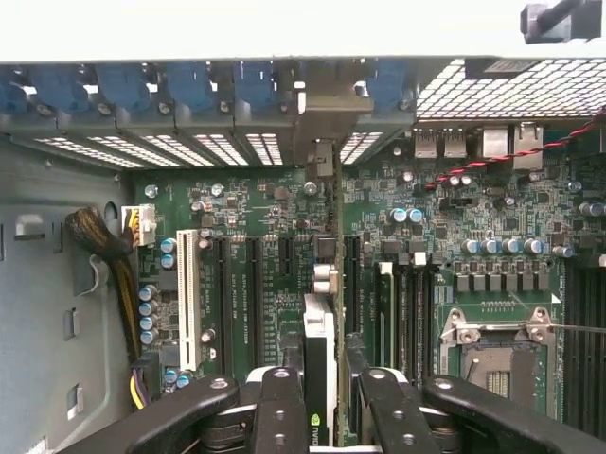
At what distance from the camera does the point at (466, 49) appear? 0.086 meters
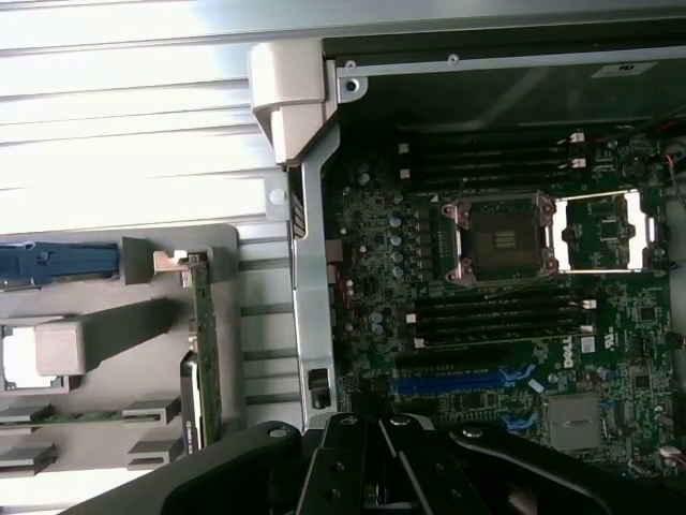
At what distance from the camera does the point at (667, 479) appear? 0.364 meters
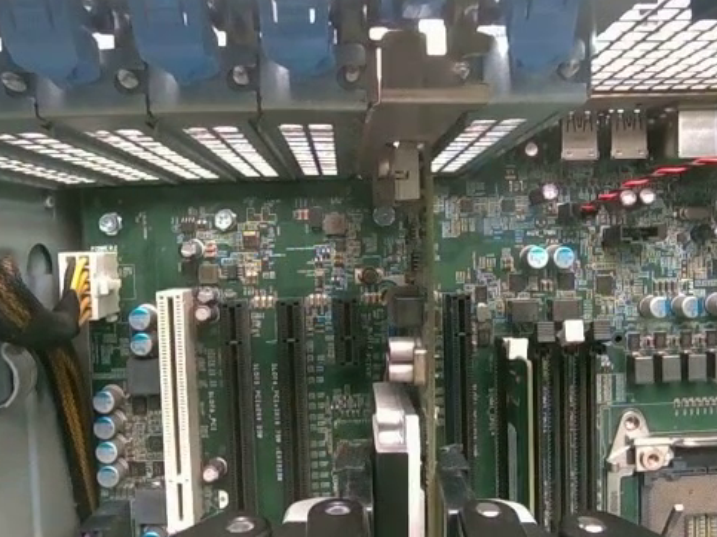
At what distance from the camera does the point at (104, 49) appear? 0.105 meters
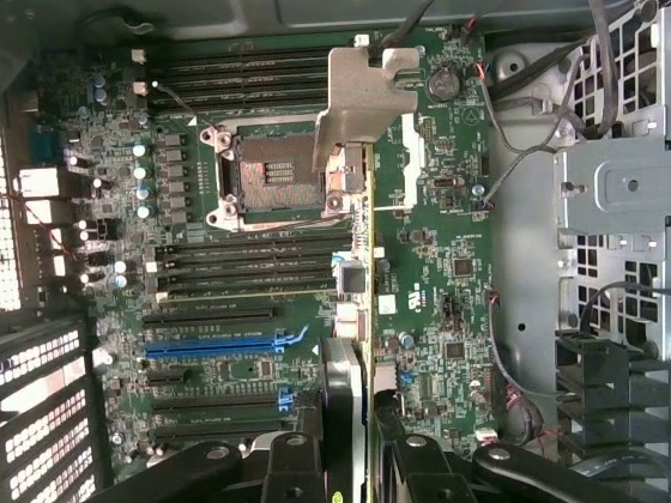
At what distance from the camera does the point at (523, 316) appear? 0.350 meters
